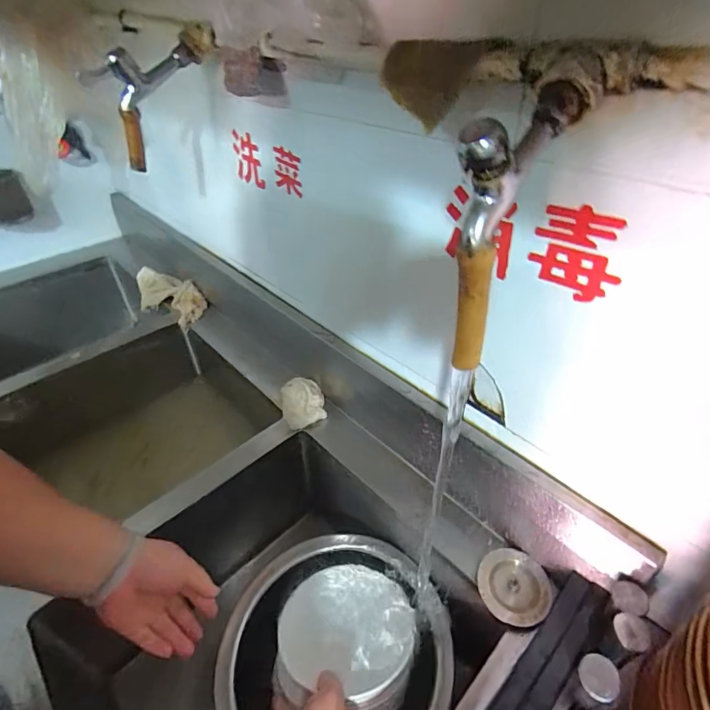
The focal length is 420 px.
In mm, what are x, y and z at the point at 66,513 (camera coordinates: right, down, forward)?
(-271, 149, 422)

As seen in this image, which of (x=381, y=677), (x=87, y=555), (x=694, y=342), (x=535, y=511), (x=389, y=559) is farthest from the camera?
(x=389, y=559)

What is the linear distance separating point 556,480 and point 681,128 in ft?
1.176

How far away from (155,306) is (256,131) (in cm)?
60.2

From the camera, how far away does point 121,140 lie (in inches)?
33.78

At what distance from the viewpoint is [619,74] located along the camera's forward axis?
0.800 feet

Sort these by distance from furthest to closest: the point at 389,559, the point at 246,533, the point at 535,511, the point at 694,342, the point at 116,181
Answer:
the point at 116,181
the point at 246,533
the point at 389,559
the point at 535,511
the point at 694,342

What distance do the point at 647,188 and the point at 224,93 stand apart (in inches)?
23.08

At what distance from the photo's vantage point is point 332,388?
750mm

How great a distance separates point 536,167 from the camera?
0.328 metres

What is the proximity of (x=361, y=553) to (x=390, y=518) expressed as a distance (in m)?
0.092

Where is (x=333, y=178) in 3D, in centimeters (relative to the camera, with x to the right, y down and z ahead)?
(-2.6, -22.7, 53.8)

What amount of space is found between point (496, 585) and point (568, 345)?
31.0 centimetres

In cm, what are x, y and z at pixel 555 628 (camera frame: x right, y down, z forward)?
(20.8, 28.2, 43.6)

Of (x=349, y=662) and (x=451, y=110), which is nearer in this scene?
(x=451, y=110)

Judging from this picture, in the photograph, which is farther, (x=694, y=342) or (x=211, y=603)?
(x=211, y=603)

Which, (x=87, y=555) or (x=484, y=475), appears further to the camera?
(x=484, y=475)

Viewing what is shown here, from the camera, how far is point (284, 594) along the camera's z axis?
623 millimetres

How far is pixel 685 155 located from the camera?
0.260 meters

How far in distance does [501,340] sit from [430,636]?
1.327 feet

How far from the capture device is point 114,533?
1.453ft

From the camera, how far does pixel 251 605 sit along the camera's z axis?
0.612 m

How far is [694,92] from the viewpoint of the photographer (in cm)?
23.5
